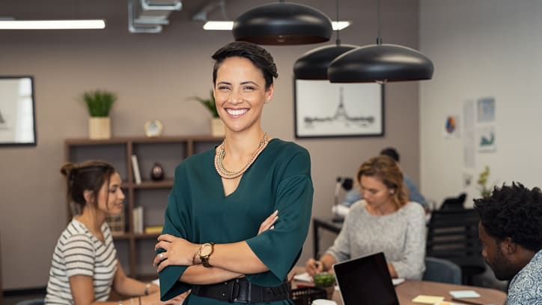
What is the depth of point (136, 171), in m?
7.012
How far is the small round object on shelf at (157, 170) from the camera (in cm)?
710.2
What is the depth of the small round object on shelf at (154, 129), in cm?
718.0
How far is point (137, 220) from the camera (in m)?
7.051
